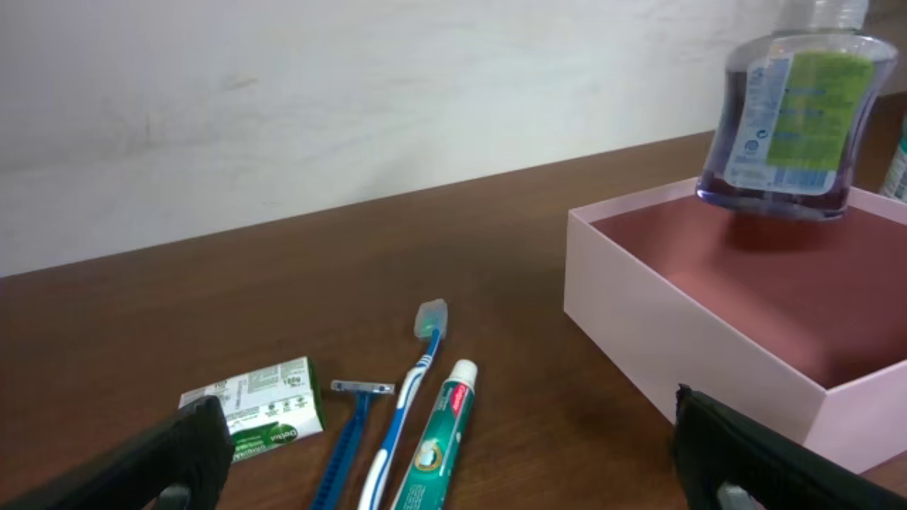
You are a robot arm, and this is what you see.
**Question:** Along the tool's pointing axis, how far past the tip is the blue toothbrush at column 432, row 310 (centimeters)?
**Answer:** 25.0 cm

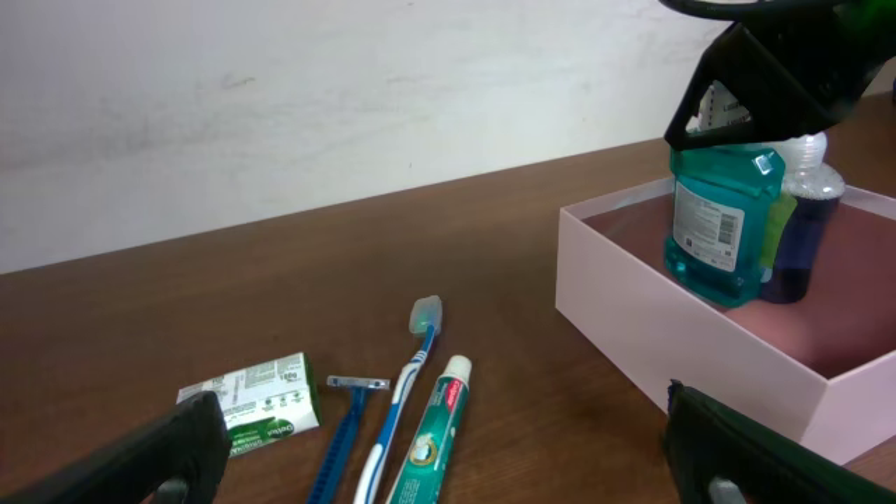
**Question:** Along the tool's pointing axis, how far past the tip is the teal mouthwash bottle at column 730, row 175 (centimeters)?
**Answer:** 22.8 cm

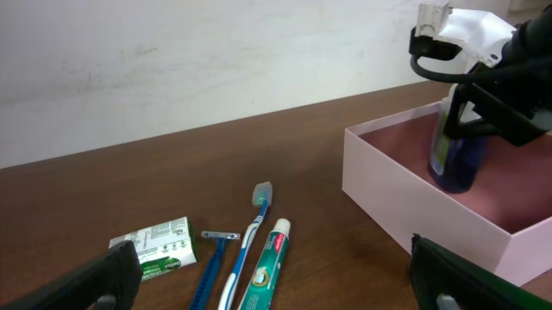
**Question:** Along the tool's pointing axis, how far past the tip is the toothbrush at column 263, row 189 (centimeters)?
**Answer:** 25.0 cm

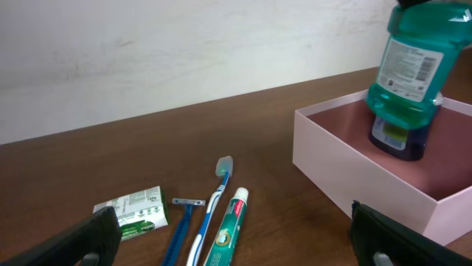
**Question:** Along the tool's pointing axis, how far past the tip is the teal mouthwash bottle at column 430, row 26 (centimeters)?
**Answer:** 18.3 cm

